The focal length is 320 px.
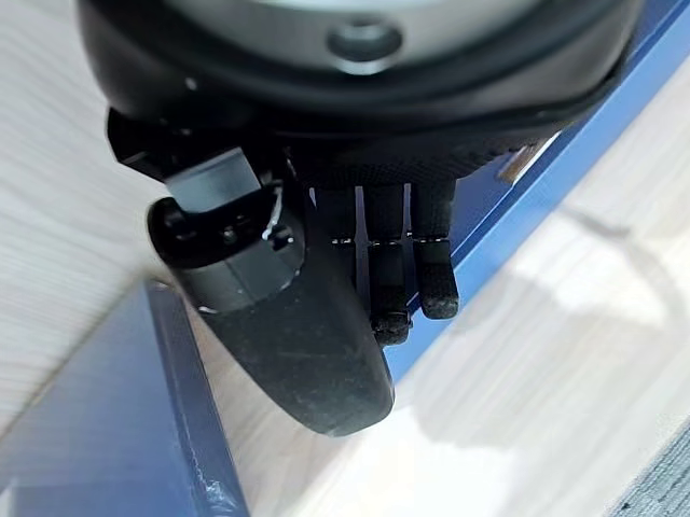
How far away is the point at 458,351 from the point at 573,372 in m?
0.054

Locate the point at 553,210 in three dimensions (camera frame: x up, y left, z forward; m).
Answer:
(0.034, -0.120, 0.190)

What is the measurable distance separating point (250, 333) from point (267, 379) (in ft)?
0.051

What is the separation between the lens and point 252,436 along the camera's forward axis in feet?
0.760

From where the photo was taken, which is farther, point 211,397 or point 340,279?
point 211,397

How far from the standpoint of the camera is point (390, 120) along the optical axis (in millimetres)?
53

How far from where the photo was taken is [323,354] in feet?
0.242

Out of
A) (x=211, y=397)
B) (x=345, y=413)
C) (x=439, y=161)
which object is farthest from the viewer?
(x=211, y=397)

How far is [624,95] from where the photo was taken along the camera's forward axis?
0.513ft

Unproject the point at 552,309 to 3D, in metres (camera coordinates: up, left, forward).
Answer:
(-0.021, -0.109, 0.172)

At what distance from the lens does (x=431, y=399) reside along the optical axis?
0.608 feet

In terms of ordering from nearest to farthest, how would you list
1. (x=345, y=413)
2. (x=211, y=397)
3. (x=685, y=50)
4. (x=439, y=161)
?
1. (x=439, y=161)
2. (x=345, y=413)
3. (x=685, y=50)
4. (x=211, y=397)

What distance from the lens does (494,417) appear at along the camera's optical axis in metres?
0.167

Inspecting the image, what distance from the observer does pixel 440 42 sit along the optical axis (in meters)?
0.046

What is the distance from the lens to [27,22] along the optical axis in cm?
20.6

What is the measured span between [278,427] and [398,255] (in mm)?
164

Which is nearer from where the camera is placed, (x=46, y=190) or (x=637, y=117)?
(x=637, y=117)

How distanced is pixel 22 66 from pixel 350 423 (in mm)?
306

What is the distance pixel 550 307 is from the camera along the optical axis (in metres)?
0.174

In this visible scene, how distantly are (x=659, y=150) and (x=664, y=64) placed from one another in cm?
4.3

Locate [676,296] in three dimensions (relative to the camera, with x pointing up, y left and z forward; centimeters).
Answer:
(-1.3, -15.2, 15.0)

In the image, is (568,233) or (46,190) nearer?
(568,233)
